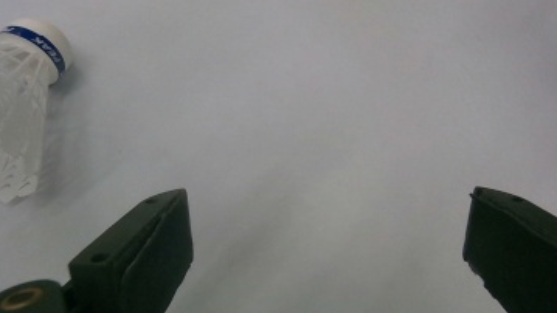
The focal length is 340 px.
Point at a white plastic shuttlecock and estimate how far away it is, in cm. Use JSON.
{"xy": [14, 65], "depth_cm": 13.2}
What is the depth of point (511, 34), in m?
0.24
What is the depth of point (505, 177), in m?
0.20
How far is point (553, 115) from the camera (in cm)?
22.5
